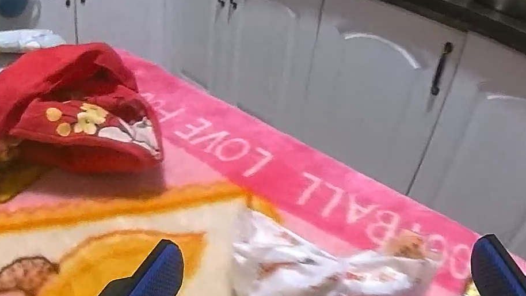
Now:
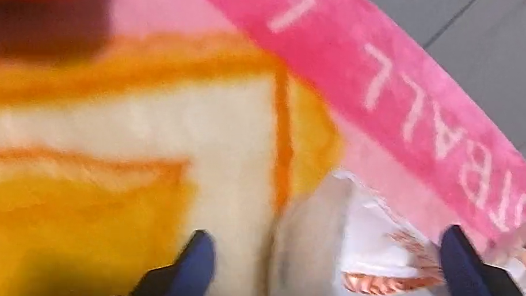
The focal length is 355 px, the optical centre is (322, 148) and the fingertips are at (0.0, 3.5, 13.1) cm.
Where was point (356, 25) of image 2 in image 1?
[298, 163]
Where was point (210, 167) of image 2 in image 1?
[214, 234]
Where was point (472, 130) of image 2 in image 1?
[383, 204]
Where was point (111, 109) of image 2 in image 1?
[170, 215]
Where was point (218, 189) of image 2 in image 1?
[218, 242]
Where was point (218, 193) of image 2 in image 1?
[217, 243]
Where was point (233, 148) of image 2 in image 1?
[224, 226]
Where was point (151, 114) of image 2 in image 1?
[188, 216]
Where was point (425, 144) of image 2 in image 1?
[339, 216]
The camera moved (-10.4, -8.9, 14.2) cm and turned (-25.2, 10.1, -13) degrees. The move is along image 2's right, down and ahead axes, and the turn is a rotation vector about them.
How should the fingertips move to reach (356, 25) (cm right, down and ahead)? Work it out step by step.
Same point in image 1: (298, 163)
Lens distortion: small
Corrected for the turn = (298, 163) rotated by (25.2, -10.1, 13) degrees = (244, -17)
Shift in x = 244 − 356 = -112 px
Pixels from centre = 244 − 322 = -78 px
Depth = (focal length × move right − pixels from centre × move ahead) / shift = (355 × (-10.4) − (-78) × 14.2) / (-112) = (-3692 − (-1107.6)) / (-112) = -2584.4 / (-112) = 23.1 cm
Right of the camera ≈ 2.3 cm
Down from the camera ≈ -8.3 cm
Offset = (right, down, depth) − fingertips = (2.3, -8.3, 23.1) − (0.0, 3.5, 13.1) = (2.3, -11.8, 10.0) cm
Between the fingers? no
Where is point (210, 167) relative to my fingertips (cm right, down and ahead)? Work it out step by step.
Same point in image 1: (214, 234)
Lens distortion: small
Corrected for the turn = (214, 234) rotated by (25.2, -10.1, 13) degrees = (140, 40)
Shift in y = 40 − 167 = -127 px
Pixels from centre = 40 − 148 = -108 px
Depth = (focal length × move down − pixels from centre × move ahead) / shift = (355 × (-8.9) − (-108) × 14.2) / (-127) = (-3159.5 − (-1533.6)) / (-127) = -1625.9 / (-127) = 12.8 cm
Right of the camera ≈ -4.2 cm
Down from the camera ≈ 0.7 cm
Offset = (right, down, depth) − fingertips = (-4.2, 0.7, 12.8) − (0.0, 3.5, 13.1) = (-4.2, -2.8, -0.3) cm
Between the fingers? no
